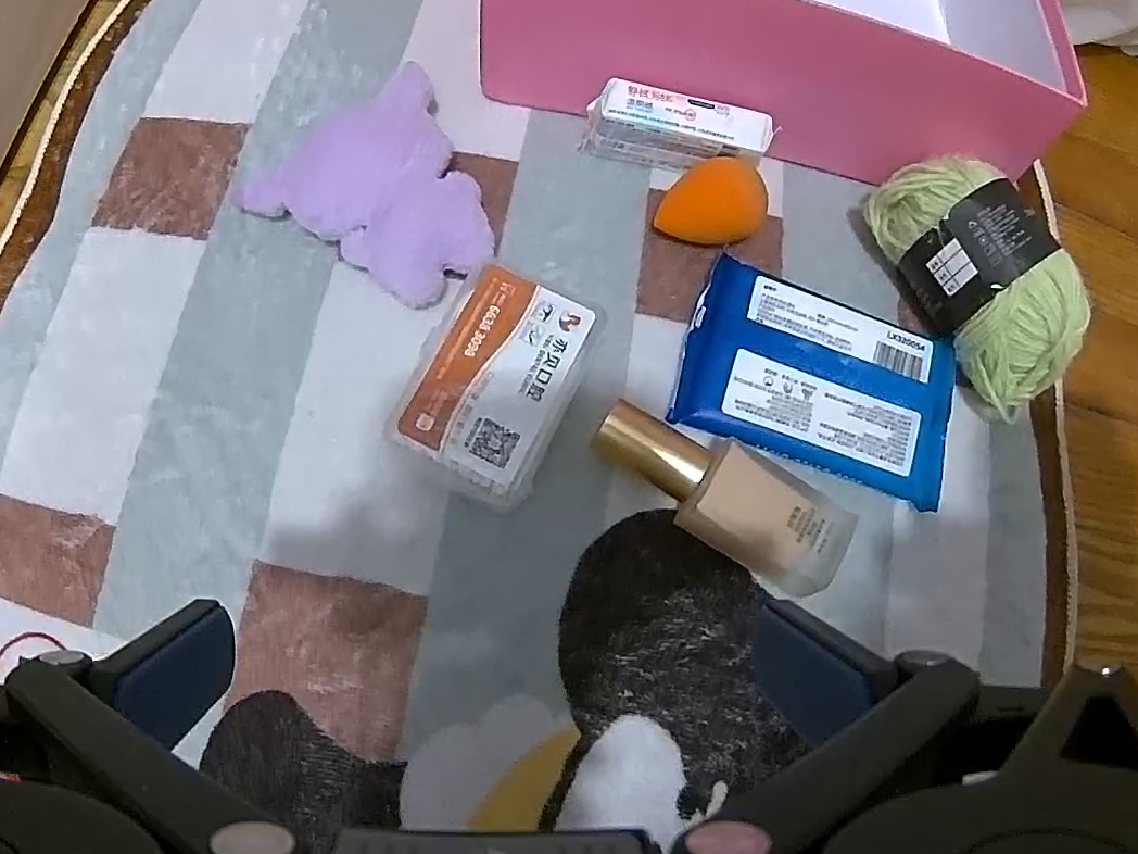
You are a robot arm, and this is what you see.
Tapping the purple plush on its left side as the camera sees it: will that move the purple plush away from the foundation bottle at 726,493? -> no
If you flipped this picture across its horizontal axis, on which side of the purple plush would the orange sponge be: left or right? -> right
